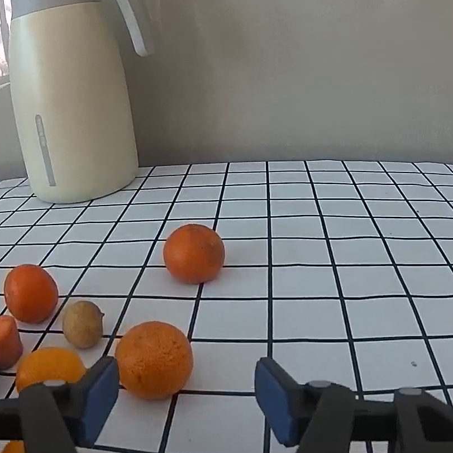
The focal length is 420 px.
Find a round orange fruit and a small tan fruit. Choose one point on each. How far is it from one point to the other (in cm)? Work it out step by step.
Round orange fruit: at (31, 290), depth ≈ 24.9 cm
Small tan fruit: at (81, 325), depth ≈ 22.9 cm
Offset across the image ≈ 4.2 cm
Depth offset = 24.9 − 22.9 = 2.0 cm
Straight-line distance = √(offset across the image² + depth offset²) = √(4.2² + 2.0²) = 4.7 cm
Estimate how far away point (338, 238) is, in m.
0.32
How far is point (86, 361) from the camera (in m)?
0.23
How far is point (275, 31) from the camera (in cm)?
43.0
